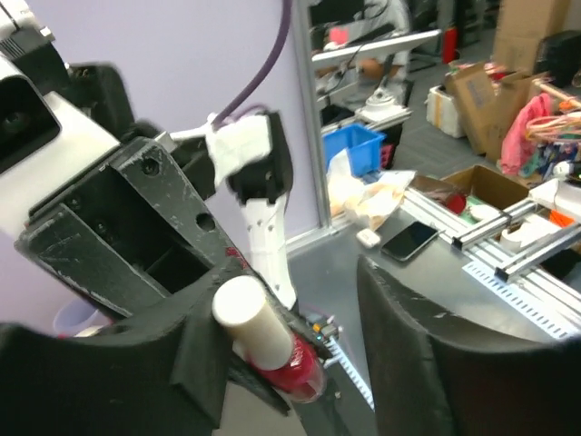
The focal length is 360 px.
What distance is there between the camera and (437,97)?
3.01m

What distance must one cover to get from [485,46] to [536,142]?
3033 millimetres

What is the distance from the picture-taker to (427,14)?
4.06 metres

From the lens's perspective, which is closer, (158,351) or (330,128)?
(158,351)

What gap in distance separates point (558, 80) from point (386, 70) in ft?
9.57

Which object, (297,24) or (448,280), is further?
(448,280)

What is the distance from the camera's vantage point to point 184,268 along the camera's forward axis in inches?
6.80

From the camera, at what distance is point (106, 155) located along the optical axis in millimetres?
159

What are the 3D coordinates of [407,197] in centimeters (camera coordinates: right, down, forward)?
(32.7, -6.1, 103.5)

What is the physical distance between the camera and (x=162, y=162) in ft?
0.49

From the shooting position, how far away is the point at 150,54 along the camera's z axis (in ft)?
2.03

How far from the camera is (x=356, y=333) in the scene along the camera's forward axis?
0.71m

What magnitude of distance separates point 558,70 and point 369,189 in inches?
132.06

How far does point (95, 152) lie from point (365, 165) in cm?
103.3

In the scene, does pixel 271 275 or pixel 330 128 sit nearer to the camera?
pixel 271 275

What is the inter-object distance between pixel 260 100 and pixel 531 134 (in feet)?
6.30

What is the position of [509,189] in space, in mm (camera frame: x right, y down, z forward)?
(950, -129, 1558)

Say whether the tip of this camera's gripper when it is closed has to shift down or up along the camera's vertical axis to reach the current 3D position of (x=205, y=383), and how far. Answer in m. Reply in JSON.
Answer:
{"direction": "down", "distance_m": 0.024}

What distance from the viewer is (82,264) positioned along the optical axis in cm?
13.5

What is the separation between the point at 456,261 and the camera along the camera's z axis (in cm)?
81.6

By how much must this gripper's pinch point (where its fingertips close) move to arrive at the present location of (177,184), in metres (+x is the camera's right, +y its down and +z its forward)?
(-0.052, -0.034, 0.004)

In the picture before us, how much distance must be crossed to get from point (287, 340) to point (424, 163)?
9.026 feet

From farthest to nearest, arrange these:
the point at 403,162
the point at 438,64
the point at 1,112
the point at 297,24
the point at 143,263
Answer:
the point at 438,64 > the point at 403,162 > the point at 297,24 > the point at 143,263 > the point at 1,112

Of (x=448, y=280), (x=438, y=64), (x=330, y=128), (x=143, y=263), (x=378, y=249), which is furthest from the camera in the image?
(x=438, y=64)

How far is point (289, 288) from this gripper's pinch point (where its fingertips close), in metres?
0.46

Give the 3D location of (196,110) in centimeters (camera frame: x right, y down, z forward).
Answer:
(-19.6, -21.4, 70.0)

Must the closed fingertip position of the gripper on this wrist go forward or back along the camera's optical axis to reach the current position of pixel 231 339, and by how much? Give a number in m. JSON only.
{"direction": "back", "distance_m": 0.033}
